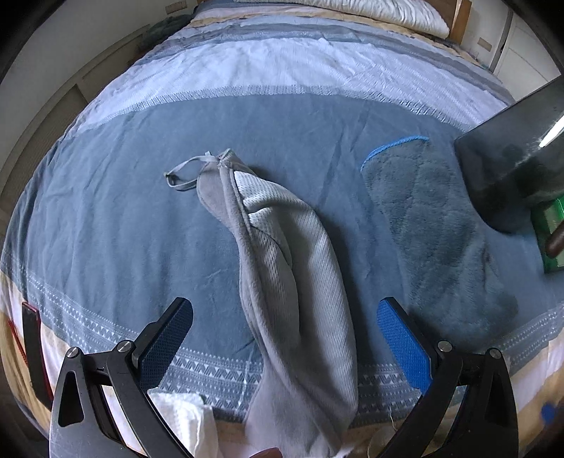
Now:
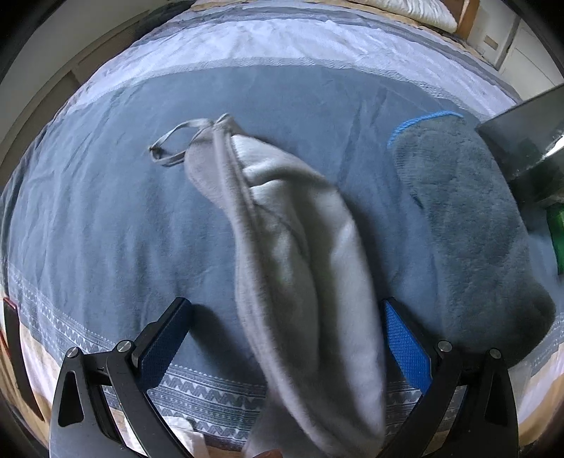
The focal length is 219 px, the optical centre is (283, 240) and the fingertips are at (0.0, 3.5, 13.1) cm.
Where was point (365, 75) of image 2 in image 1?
[349, 100]
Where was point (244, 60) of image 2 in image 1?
[242, 89]
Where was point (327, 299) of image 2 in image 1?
[306, 294]
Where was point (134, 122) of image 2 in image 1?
[149, 148]
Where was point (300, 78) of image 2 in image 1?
[292, 107]
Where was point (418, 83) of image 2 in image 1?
[401, 102]
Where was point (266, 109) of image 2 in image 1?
[265, 139]
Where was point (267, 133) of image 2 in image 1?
[262, 163]
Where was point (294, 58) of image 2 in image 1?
[287, 85]
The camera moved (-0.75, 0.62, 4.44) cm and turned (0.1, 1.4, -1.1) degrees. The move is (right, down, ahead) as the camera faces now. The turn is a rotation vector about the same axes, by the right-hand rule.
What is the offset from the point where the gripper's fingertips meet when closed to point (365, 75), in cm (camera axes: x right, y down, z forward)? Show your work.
Match in image 1: (349, 100)
Lens distortion: too large to triangulate
Depth by eye ≈ 15.6 cm
Right of the camera ≈ 7.9 cm
Down from the camera ≈ -16.1 cm
From the fingertips = (right, down, depth) - fingertips = (7.9, -16.1, 15.6) - (0.0, 3.5, 13.1) = (7.9, -19.6, 2.5) cm
Between the fingers? no
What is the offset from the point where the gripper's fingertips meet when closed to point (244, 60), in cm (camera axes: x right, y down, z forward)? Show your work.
Match in image 1: (242, 89)
Lens distortion: too large to triangulate
Depth by eye ≈ 16.5 cm
Right of the camera ≈ -4.0 cm
Down from the camera ≈ -18.5 cm
From the fingertips = (right, down, depth) - fingertips = (-4.0, -18.5, 16.5) - (0.0, 3.5, 13.1) = (-4.0, -22.0, 3.4) cm
Between the fingers? no
